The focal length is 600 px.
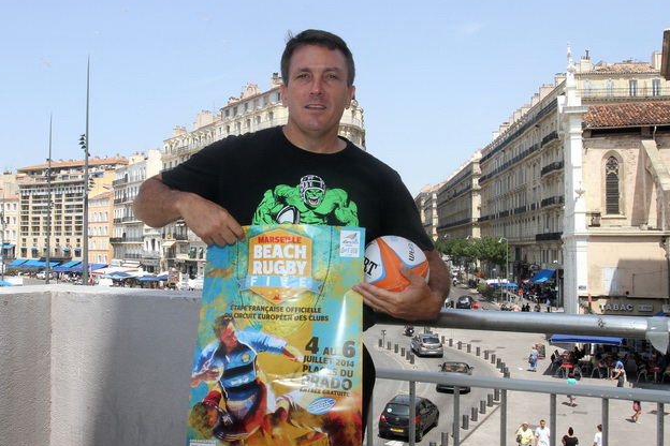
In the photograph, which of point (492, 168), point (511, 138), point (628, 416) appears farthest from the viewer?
point (492, 168)

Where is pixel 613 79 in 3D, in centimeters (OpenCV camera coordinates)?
(2471, -1275, 5456)

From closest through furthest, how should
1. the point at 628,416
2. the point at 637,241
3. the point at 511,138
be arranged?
the point at 628,416
the point at 637,241
the point at 511,138

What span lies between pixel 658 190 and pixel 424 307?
3823 centimetres

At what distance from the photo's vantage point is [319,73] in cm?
231

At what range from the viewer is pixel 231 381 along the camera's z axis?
204 cm

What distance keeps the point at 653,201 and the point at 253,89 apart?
4568cm

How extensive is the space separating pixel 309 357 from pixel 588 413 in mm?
1385

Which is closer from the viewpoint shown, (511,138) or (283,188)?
(283,188)

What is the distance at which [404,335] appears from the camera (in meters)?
5.83

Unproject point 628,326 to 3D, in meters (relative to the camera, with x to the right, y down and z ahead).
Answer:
(1.13, 0.40, 2.37)

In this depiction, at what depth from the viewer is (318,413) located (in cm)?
201

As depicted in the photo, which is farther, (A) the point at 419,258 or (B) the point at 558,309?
(B) the point at 558,309

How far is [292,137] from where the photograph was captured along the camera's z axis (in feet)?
7.90

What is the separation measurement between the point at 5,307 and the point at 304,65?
5.74 ft

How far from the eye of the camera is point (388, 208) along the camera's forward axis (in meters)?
2.40

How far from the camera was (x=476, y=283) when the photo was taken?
216 ft

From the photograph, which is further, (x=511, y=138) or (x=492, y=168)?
(x=492, y=168)

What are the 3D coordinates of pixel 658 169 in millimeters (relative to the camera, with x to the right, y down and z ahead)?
(17998, -2966, 34328)

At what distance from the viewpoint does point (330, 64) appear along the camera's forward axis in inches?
91.6

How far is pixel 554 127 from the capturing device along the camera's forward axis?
49.2 meters

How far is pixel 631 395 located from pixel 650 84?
57727 millimetres

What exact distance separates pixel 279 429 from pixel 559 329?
1.17m
